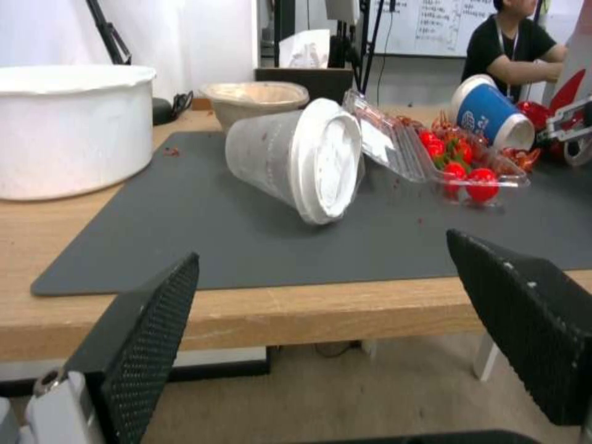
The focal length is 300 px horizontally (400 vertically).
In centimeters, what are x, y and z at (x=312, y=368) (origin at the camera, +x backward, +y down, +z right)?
(-113.1, 40.1, 6.9)

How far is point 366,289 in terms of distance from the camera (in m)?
0.221

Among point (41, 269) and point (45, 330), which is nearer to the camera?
point (45, 330)

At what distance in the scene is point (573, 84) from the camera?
545 millimetres

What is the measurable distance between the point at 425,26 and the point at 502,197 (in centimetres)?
244.8

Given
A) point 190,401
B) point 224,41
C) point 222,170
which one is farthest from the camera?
point 190,401

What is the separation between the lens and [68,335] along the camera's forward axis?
19.5cm

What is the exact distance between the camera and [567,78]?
0.556 meters

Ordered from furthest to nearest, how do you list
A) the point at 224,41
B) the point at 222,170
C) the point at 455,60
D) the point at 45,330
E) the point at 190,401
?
1. the point at 455,60
2. the point at 190,401
3. the point at 224,41
4. the point at 222,170
5. the point at 45,330

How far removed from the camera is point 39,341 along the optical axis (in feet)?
0.640

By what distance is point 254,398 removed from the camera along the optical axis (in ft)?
3.386

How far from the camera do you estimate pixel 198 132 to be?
56.5 centimetres

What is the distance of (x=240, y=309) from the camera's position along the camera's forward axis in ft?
0.671

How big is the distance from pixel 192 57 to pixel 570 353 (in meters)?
0.779

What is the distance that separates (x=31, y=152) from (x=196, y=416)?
0.858 metres

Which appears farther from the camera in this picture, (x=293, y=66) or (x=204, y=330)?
(x=293, y=66)

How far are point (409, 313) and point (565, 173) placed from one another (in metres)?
0.401

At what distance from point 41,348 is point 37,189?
183mm

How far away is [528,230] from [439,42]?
8.485 feet

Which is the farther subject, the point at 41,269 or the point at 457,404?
the point at 457,404

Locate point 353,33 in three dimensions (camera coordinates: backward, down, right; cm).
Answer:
(-187.3, -91.0, 36.7)

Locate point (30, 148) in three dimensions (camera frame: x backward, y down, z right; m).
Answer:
(-0.296, -0.059, -0.263)

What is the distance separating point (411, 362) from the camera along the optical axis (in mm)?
1168
